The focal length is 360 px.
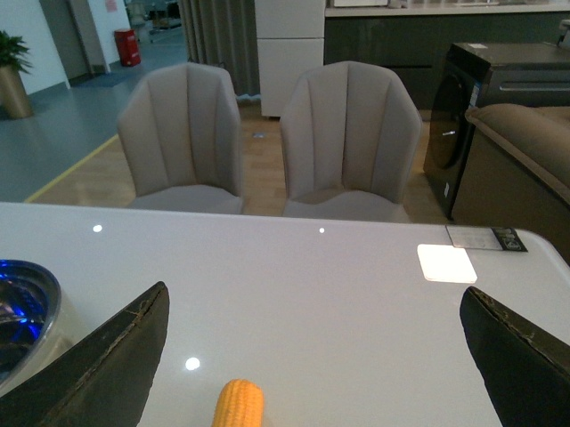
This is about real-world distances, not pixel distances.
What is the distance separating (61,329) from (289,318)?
0.298 metres

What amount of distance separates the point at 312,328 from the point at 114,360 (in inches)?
18.69

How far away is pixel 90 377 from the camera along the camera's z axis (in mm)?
66

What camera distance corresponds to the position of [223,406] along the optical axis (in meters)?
0.369

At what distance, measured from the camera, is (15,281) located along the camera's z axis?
0.426m

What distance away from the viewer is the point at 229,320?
0.536 meters

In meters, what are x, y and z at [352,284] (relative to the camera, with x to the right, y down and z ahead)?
(0.113, 0.113, 0.601)

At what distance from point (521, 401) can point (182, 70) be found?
4.161 ft

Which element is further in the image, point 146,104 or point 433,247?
point 146,104

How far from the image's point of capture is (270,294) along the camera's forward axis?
1.915ft

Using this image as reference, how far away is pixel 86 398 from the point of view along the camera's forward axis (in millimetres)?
65

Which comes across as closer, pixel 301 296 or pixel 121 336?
pixel 121 336

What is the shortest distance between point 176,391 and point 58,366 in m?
0.418

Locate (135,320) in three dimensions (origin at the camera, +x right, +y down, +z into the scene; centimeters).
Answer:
(-3.5, 2.4, 8.2)

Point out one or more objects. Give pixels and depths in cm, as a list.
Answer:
- corn [239,406]: 36.5 cm

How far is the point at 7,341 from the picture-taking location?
437mm

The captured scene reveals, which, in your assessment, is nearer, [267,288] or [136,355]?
[136,355]

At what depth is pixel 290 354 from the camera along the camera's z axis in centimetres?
48.4
